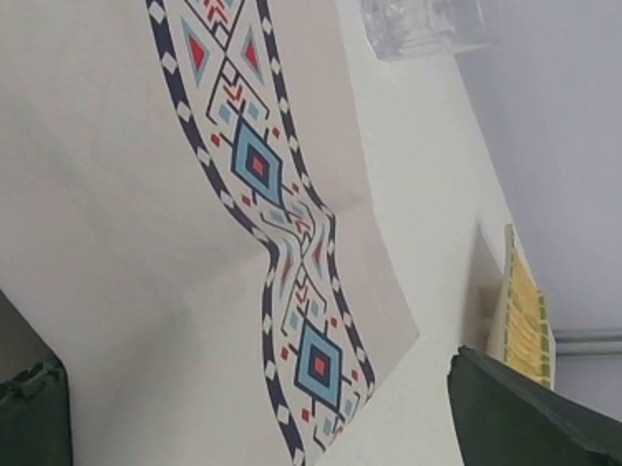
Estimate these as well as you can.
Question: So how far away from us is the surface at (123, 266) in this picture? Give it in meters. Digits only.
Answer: 0.200

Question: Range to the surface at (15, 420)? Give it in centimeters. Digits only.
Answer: 10.0

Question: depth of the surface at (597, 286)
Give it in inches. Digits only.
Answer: 31.4

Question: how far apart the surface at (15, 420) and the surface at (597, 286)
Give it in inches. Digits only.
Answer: 31.6

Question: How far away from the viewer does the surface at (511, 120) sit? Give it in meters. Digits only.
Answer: 0.652

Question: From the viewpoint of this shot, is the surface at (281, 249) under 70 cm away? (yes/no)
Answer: Yes

